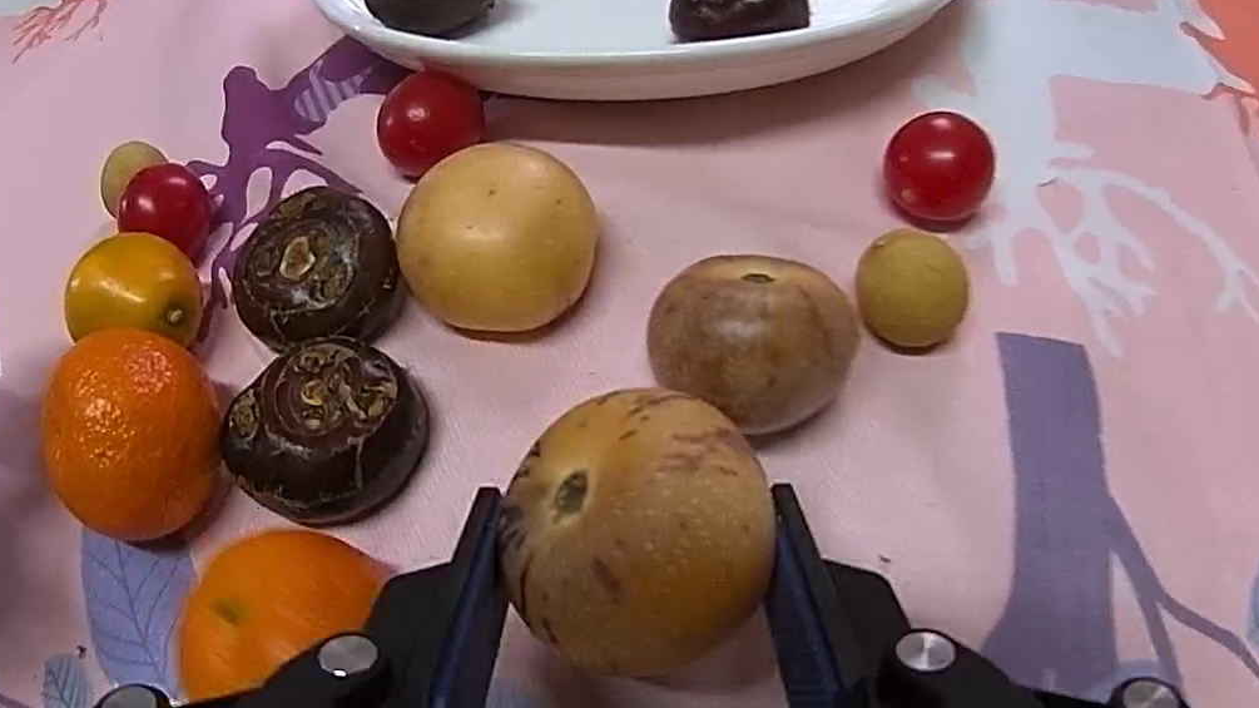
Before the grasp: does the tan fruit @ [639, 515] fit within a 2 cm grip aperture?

nope

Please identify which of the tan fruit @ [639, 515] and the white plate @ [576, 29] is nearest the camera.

the tan fruit

